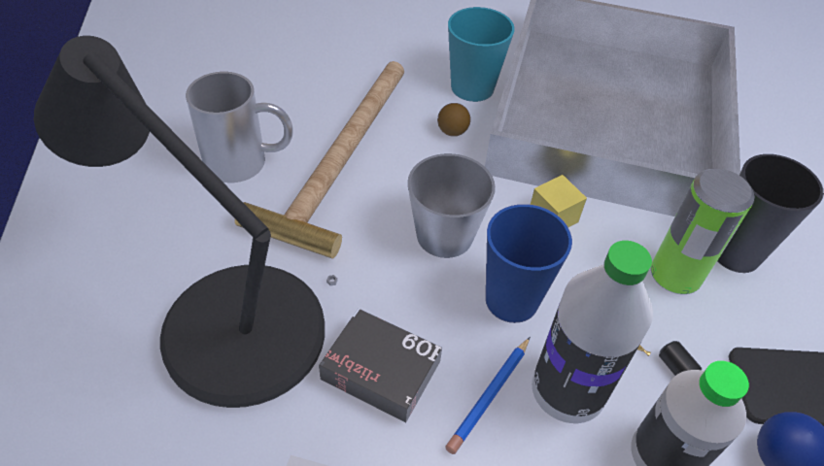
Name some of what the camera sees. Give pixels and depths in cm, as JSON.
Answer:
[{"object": "block", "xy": [561, 199], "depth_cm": 73.4}]

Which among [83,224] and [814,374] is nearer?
[814,374]

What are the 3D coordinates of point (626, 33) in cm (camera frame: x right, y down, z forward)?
(29.1, -27.1, 95.3)

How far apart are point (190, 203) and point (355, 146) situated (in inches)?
7.58

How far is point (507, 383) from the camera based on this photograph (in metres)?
0.638

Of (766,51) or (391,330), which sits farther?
(766,51)

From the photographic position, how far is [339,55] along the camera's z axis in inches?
36.91

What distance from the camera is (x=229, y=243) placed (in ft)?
2.386

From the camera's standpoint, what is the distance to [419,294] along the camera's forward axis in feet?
2.286

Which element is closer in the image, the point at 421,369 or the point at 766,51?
the point at 421,369

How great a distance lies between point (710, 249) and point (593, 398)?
18.9 centimetres

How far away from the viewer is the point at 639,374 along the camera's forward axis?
25.62 inches

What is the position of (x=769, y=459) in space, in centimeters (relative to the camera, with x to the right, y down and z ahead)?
(29.1, 18.5, 57.3)

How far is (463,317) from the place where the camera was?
682mm

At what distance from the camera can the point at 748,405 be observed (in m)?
0.626

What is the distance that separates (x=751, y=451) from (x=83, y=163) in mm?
614

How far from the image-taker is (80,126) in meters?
0.539

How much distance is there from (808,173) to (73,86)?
0.651 meters
